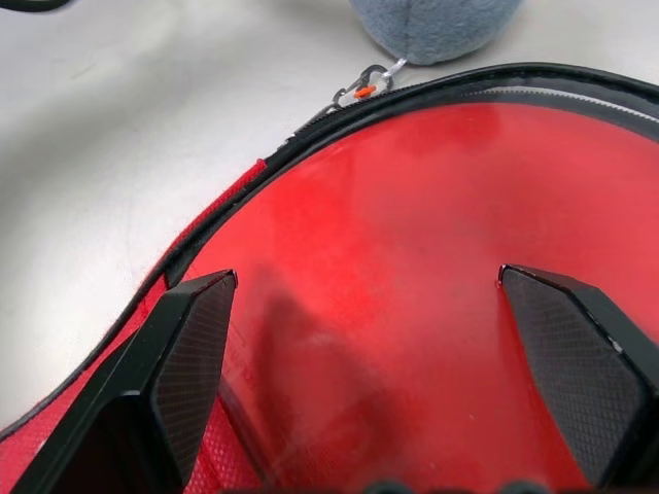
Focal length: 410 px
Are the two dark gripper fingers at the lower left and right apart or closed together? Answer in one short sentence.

The two gripper fingers are apart.

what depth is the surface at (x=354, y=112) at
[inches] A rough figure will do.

6 inches

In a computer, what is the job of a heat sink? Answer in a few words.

Drawing heat away from components

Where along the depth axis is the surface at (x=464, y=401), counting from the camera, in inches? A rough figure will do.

4 inches

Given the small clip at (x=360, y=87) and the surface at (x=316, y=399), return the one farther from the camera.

the small clip at (x=360, y=87)

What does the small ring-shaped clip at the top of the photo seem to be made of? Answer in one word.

Metal

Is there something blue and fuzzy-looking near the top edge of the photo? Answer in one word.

Yes

